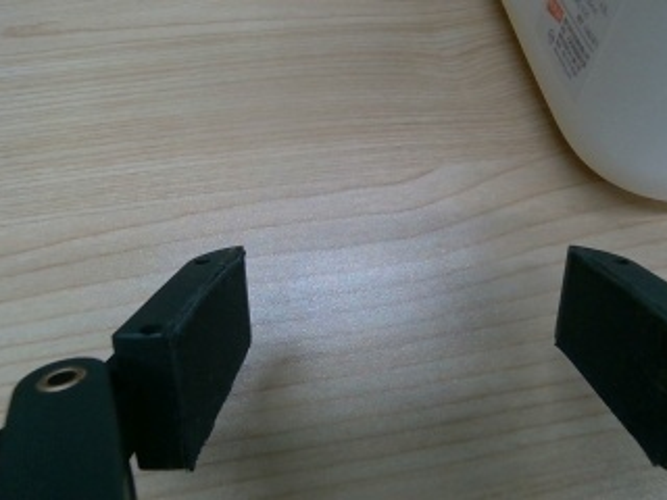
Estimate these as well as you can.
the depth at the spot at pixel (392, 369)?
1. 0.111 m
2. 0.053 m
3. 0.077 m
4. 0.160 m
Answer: 1
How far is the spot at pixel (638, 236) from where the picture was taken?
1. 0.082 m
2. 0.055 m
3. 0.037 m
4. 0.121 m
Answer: 4
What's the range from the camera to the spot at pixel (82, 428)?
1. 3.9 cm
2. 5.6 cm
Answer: 2
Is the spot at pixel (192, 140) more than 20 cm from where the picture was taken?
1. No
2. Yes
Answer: 1
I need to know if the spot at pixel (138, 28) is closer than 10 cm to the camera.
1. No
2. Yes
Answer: 1
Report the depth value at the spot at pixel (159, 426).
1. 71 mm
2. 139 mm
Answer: 1
